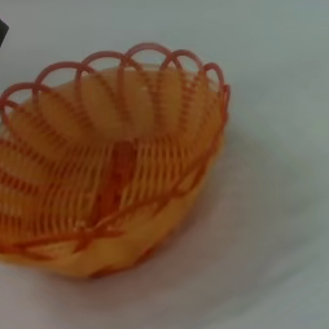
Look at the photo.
Relative to the camera, the basket @ 93,162 sits at a depth of 44 cm.
Relative to the camera, pixel 16,219 sits at a depth of 39 cm.
Relative to the camera, pixel 202,207 sits at a depth of 41 cm.
Relative to the camera, pixel 151,236 sits at a depth of 36 cm.
Relative to the camera, pixel 79,92 sits at a depth of 46 cm.
